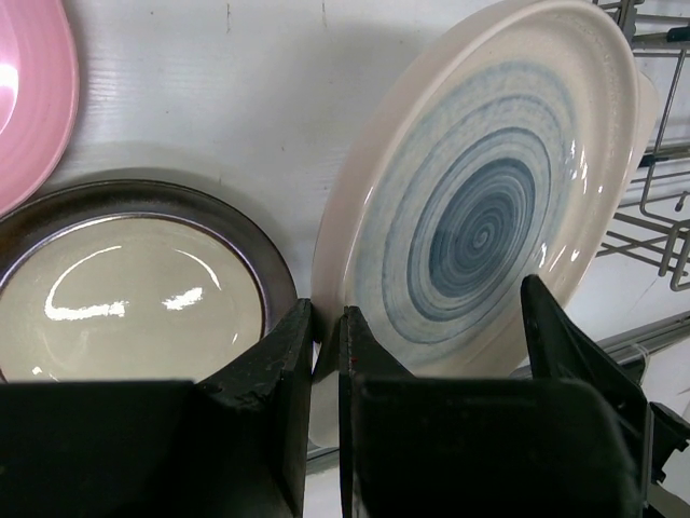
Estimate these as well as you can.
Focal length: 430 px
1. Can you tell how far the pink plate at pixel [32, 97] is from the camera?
About 23.2 centimeters.
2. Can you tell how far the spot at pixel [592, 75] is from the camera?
About 17.8 centimeters.
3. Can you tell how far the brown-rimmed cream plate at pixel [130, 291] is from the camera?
About 29.1 centimeters.
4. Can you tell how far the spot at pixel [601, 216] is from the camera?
About 22.4 centimeters.
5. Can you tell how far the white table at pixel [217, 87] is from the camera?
About 27.4 centimeters.
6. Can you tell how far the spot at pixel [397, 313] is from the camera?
About 17.4 centimeters.
